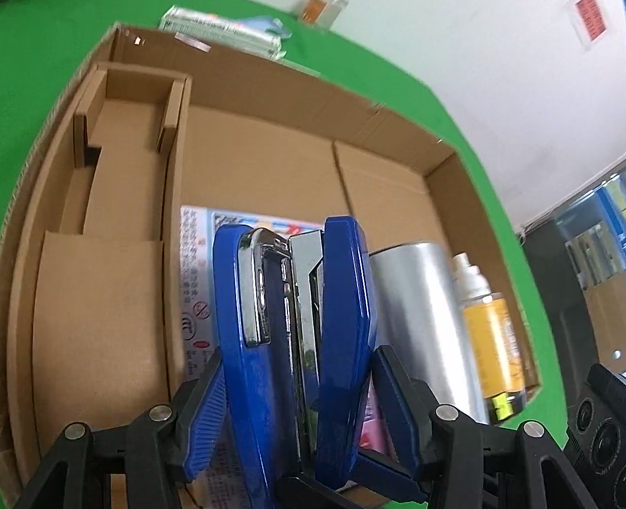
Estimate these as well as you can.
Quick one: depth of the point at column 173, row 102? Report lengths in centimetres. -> 18.1 centimetres
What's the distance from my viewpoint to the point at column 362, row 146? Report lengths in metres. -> 0.394 metres
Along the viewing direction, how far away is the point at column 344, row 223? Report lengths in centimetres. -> 12.5 centimetres
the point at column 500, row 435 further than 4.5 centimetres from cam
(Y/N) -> Y
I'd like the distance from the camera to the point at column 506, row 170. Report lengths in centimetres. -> 148.6 centimetres
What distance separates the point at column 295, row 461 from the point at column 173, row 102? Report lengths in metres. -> 0.228 metres
